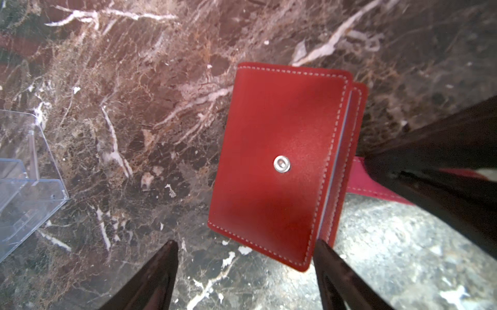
the red cover at (290,109) aperture needed	0.08 m
camera depth of the red cover at (290,109)	0.10 m
